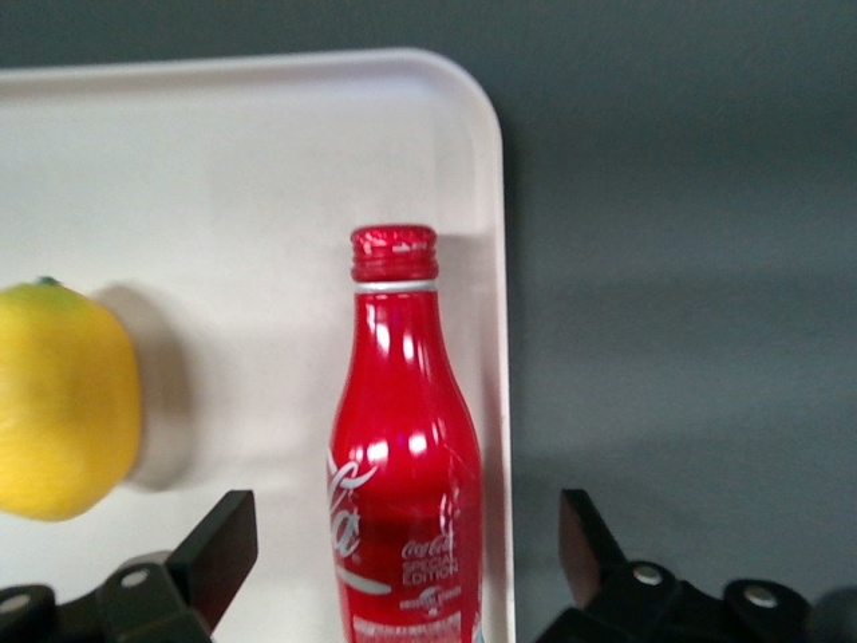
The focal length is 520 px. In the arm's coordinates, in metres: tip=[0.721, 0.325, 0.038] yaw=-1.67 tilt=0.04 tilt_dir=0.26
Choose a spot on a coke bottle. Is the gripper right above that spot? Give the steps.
Coke bottle: pixel (403, 444)
Going straight down, the gripper lands at: (403, 493)
Offset right in the picture: about 0.001 m
Offset up in the picture: about 0.015 m
Picture right, in the arm's axes = (cos(yaw), sin(yaw)) = (cos(-1.67), sin(-1.67)) = (-0.099, -0.995)
Picture up, in the arm's axes = (-sin(yaw), cos(yaw)) = (0.995, -0.099)
Move = offset right * picture right + offset up * picture up = 0.001 * (-0.099, -0.995) + 0.015 * (0.995, -0.099) = (0.015, -0.002) m
Goal = tip + move = (0.721, 0.325) + (0.015, -0.002) = (0.736, 0.323) m
Length of the move = sqrt(0.015^2 + (-0.002)^2) = 0.015 m
Lined up (within 0.02 m)? 0.015 < 0.02, so yes
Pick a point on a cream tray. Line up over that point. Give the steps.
Cream tray: pixel (243, 149)
Going straight down, the gripper lands at: (403, 493)
Offset right in the picture: about -0.062 m
Offset up in the picture: about 0.116 m
Picture right, in the arm's axes = (cos(yaw), sin(yaw)) = (cos(-1.67), sin(-1.67)) = (-0.099, -0.995)
Picture up, in the arm's axes = (-sin(yaw), cos(yaw)) = (0.995, -0.099)
Move = offset right * picture right + offset up * picture up = -0.062 * (-0.099, -0.995) + 0.116 * (0.995, -0.099) = (0.122, 0.050) m
Goal = tip + move = (0.721, 0.325) + (0.122, 0.050) = (0.843, 0.375) m
Length of the move = sqrt(0.122^2 + 0.050^2) = 0.132 m
Lined up to begin with (within 0.02 m)? 0.132 >= 0.02, so no
